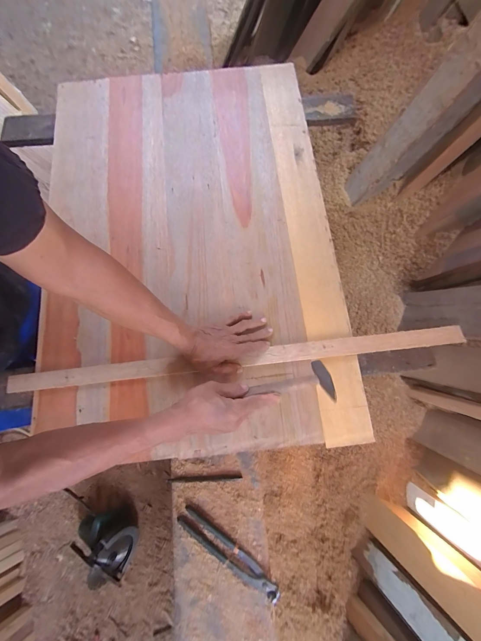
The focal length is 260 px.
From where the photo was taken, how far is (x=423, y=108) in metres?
0.647

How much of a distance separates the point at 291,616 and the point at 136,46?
2838mm

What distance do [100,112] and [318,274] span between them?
69.3 centimetres

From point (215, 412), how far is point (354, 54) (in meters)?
1.337

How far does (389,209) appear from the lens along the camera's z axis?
0.833 m

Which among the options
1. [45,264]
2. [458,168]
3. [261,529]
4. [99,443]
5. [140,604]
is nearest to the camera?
[45,264]

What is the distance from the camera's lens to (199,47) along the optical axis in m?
0.768

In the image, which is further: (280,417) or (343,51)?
(343,51)

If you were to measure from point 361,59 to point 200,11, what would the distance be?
56.5cm

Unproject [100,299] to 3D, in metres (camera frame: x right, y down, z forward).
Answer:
(-0.195, -0.029, 0.368)

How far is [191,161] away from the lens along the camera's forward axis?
2.142 feet

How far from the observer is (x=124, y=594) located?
96.4cm

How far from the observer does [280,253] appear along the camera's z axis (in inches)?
23.32

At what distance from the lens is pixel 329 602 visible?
822 mm

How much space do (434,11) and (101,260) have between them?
1.265 meters

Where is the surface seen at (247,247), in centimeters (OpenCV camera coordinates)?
(1.6, -16.6, 59.7)

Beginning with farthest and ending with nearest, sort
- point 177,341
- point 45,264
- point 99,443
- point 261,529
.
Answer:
point 261,529 → point 177,341 → point 99,443 → point 45,264

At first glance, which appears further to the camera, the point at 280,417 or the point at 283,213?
the point at 283,213

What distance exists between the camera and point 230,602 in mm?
478

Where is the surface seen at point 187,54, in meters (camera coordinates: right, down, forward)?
(-0.153, -0.772, 0.768)

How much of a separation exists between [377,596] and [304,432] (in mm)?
693

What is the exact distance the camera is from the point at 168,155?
65.4cm

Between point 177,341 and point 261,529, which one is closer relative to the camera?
point 177,341
